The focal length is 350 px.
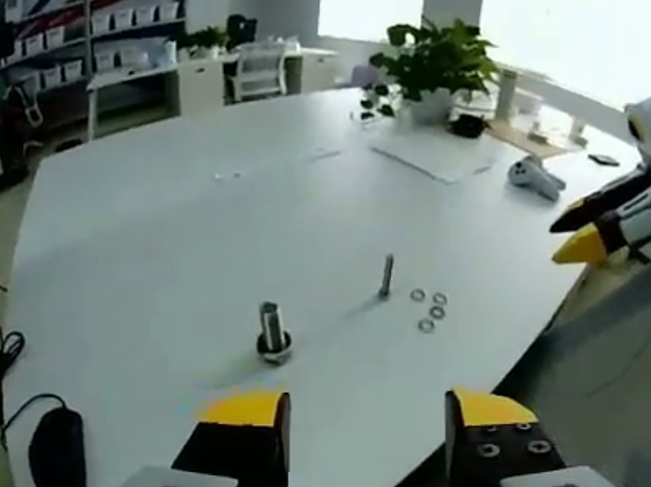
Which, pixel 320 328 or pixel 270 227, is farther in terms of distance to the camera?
pixel 270 227

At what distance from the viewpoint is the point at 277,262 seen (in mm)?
479

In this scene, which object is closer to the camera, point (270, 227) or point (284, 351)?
point (284, 351)

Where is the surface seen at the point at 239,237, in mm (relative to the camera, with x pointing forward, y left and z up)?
(525, 132, 9)

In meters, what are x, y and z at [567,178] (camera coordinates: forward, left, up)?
(0.802, -0.675, 0.185)

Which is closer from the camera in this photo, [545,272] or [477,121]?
[545,272]

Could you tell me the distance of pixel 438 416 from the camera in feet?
0.958

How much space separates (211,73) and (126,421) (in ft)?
11.674

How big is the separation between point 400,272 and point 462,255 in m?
0.112

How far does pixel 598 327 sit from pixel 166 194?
0.728 metres

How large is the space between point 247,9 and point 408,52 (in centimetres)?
567.3

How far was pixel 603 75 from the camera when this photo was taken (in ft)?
5.584

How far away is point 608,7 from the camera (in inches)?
55.98

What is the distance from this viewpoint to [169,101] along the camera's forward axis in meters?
3.700

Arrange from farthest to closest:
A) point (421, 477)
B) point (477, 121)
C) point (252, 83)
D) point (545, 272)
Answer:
point (252, 83), point (477, 121), point (545, 272), point (421, 477)

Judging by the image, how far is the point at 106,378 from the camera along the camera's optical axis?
30.8 cm

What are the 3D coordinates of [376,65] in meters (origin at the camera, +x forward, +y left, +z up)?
(1.048, -0.160, 0.591)

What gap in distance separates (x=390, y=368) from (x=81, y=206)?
67.0 centimetres

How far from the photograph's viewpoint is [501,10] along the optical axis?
7.028 feet

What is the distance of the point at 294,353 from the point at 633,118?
397 millimetres

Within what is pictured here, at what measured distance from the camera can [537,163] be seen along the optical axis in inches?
28.06

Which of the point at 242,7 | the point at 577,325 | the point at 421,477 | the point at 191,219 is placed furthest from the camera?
the point at 242,7

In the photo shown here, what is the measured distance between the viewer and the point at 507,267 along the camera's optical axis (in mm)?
478
